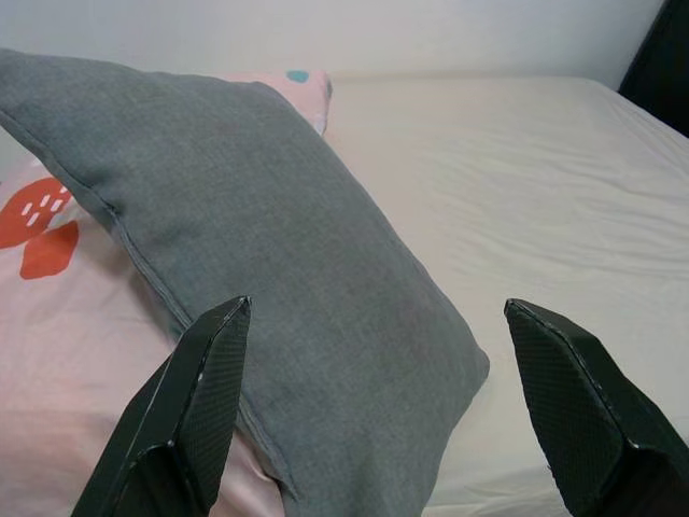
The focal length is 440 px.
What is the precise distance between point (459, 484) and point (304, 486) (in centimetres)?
21.6

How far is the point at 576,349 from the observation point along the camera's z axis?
84mm

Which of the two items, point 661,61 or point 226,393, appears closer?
point 226,393

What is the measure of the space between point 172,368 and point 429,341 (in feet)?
0.843

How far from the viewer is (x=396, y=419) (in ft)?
0.894

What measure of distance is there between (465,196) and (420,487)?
50.5 centimetres

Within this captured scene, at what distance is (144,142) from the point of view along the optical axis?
0.258m

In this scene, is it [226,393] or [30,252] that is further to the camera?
[30,252]

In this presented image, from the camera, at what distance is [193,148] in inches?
10.73

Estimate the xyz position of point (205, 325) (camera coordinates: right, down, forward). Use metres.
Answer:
(-0.029, 0.015, 0.091)

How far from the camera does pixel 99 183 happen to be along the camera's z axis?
0.248 meters

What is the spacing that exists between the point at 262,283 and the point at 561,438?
19.9 centimetres

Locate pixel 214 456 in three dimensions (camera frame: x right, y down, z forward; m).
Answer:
(-0.024, 0.038, 0.082)

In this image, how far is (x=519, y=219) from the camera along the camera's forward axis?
26.04 inches

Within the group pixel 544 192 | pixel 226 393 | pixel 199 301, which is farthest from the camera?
pixel 544 192

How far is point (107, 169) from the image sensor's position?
0.807ft

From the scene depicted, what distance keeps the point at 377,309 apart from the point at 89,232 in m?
0.250

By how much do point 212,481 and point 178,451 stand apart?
18 millimetres

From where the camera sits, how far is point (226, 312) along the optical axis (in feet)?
0.324

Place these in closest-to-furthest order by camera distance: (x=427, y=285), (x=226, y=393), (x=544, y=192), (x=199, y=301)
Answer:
1. (x=226, y=393)
2. (x=199, y=301)
3. (x=427, y=285)
4. (x=544, y=192)

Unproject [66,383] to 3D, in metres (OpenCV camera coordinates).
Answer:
(-0.190, 0.087, 0.298)

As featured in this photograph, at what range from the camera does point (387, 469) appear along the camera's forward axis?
0.259m

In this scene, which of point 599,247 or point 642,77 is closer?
point 599,247
